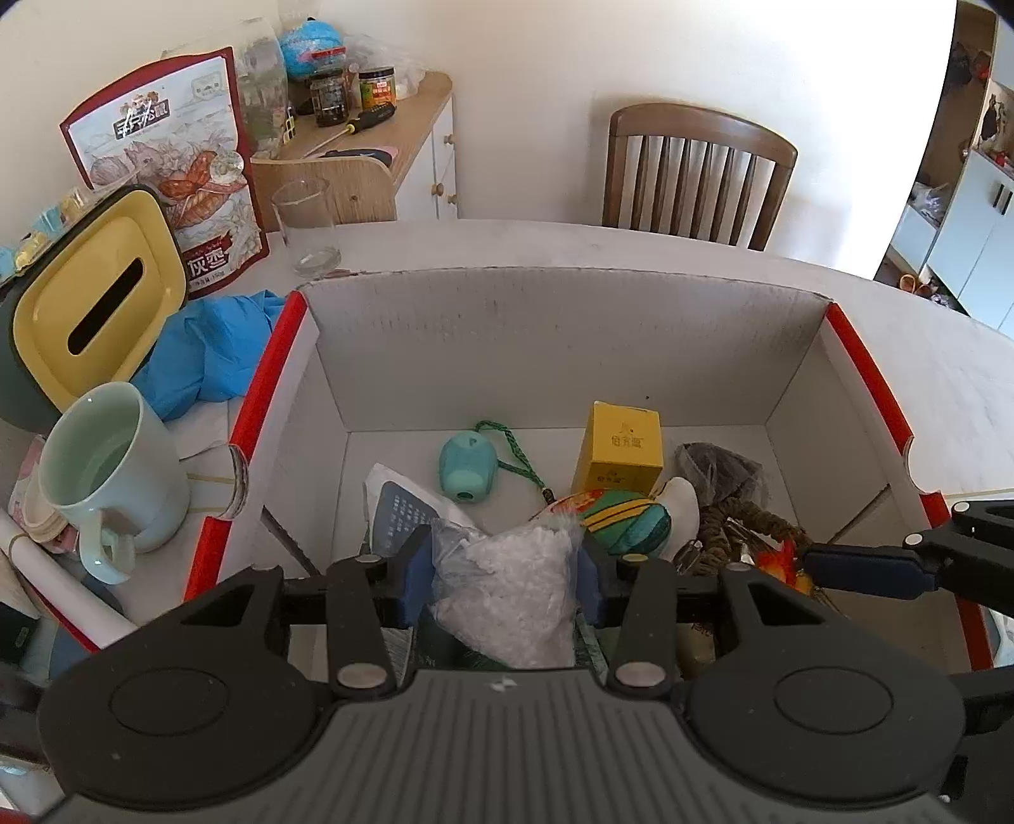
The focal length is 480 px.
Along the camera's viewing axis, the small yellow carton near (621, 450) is 0.189m out.
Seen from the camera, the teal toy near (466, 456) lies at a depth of 0.247m.
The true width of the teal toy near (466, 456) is 0.030m.
